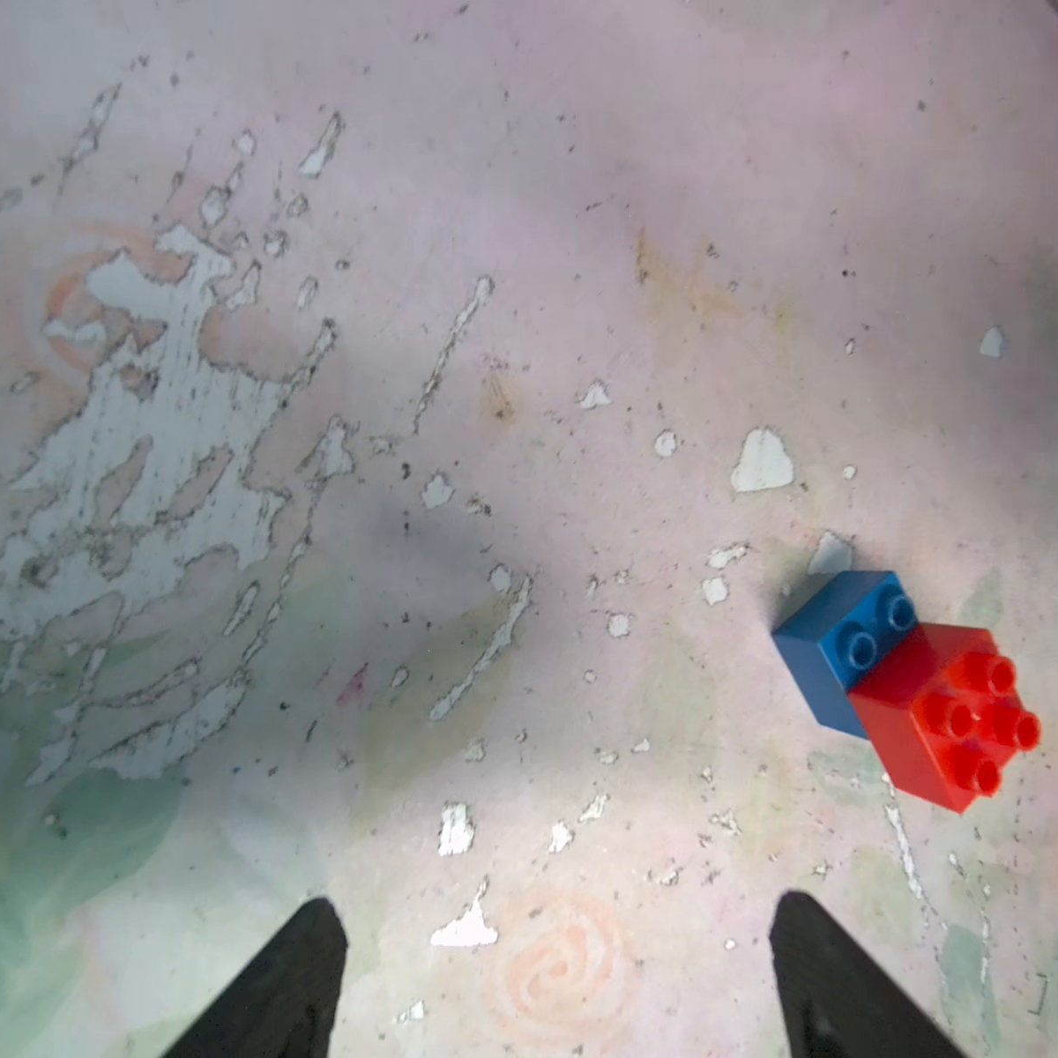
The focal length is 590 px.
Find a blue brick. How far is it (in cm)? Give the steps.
Pixel: (853, 622)
Edges: (810, 707), (869, 571)
Size in pixels = sqrt((869 - 810)^2 + (707 - 571)^2) = 148 px
Actual size: about 4.0 cm
Depth = focal length * actual size / size in pixels = 590 * 4.0 / 148 = 15.9 cm
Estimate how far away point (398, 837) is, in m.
0.14
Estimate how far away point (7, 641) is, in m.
0.12
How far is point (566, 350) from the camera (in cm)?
15.3
